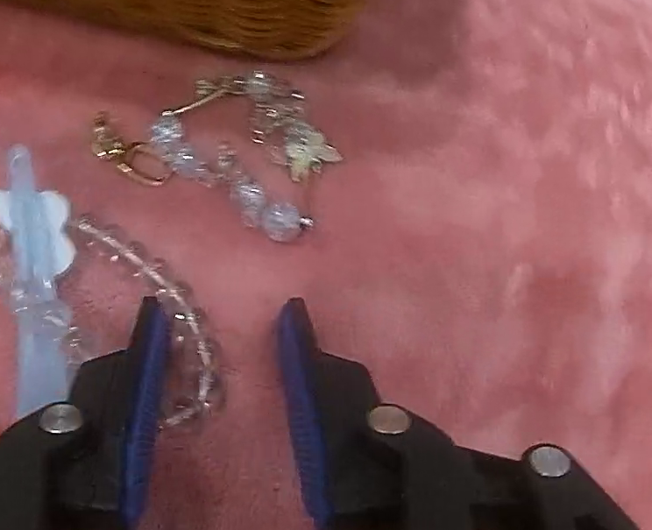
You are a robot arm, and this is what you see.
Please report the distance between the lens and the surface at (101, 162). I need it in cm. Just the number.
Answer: 13.6
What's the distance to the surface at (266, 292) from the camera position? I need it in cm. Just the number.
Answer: 13.0
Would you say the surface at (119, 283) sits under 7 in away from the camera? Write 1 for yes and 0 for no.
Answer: 1
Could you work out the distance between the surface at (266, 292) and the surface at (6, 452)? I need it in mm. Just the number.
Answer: 76
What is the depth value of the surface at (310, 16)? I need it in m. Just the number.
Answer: 0.139
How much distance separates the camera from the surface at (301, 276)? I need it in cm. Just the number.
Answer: 13.3
